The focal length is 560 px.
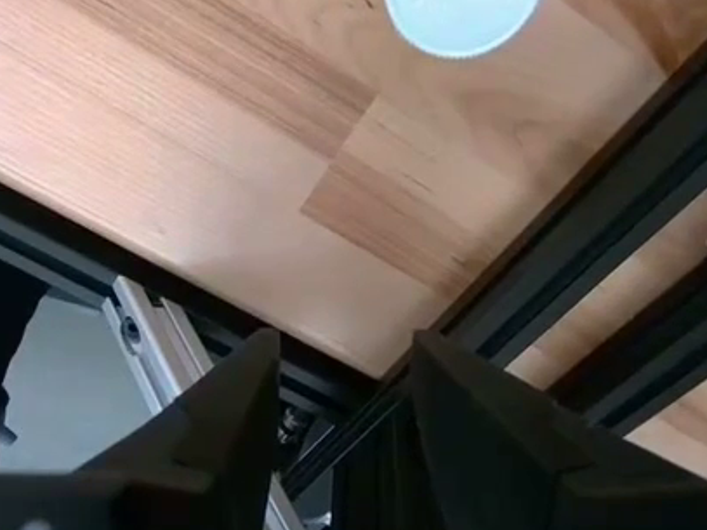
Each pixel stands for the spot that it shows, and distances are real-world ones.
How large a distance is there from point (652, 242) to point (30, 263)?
0.213m

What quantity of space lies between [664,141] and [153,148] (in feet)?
0.485

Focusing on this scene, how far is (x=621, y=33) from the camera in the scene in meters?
0.154

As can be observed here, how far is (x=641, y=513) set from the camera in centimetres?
4.8

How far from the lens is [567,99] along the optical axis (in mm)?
164

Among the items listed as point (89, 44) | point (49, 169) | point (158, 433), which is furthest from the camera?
point (49, 169)

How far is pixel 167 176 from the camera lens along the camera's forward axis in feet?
0.585

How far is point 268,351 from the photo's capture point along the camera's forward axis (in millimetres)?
91

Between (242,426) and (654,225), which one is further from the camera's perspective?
(654,225)

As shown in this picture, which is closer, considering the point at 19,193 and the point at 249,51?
the point at 249,51

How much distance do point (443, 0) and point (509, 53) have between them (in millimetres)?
70

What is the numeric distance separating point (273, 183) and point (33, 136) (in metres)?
0.079

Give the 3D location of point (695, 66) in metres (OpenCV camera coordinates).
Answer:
(0.089, -0.052, 0.155)

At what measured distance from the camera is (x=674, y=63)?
0.159 meters

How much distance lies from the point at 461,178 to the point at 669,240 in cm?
7.1

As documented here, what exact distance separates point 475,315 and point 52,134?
150 millimetres

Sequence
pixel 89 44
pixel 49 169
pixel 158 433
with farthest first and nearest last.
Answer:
pixel 49 169, pixel 89 44, pixel 158 433

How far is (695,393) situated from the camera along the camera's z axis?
0.221 metres

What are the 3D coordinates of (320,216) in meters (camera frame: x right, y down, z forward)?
(-0.011, -0.016, 0.185)

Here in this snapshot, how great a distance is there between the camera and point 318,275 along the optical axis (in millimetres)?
198

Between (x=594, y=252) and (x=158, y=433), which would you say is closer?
(x=158, y=433)

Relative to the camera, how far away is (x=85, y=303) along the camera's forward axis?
0.206 meters

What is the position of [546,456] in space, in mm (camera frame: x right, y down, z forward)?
(21, 21, 64)
